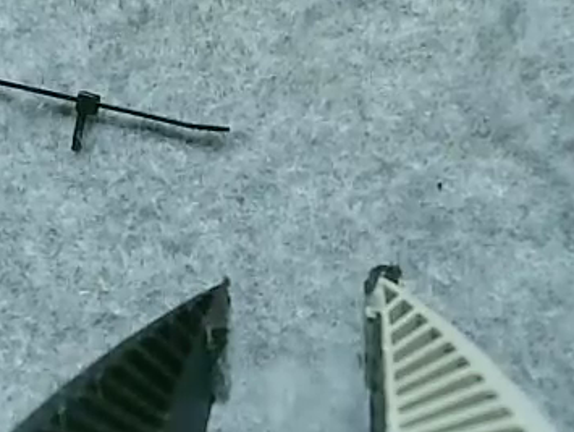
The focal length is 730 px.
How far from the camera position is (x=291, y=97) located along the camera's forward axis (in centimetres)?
16.5

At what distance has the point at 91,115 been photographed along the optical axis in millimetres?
170

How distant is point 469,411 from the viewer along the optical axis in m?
0.098

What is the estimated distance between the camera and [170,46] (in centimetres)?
17.0

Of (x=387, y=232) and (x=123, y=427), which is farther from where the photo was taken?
(x=387, y=232)

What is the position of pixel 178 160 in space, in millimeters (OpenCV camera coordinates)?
(-25, -13, 167)

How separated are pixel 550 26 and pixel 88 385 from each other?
0.121 meters

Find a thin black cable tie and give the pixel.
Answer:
[88,104]

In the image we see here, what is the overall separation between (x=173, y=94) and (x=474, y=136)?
68 millimetres

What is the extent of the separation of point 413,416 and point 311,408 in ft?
0.204

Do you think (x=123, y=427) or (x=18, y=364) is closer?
(x=123, y=427)

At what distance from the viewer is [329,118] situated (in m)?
0.164

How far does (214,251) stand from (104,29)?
0.060 m

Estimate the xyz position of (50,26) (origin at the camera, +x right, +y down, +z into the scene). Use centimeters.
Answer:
(-5.7, -4.6, 17.4)

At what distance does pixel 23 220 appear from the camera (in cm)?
17.0

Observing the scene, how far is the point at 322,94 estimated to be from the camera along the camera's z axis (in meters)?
0.165

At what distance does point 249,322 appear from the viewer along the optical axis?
0.162m
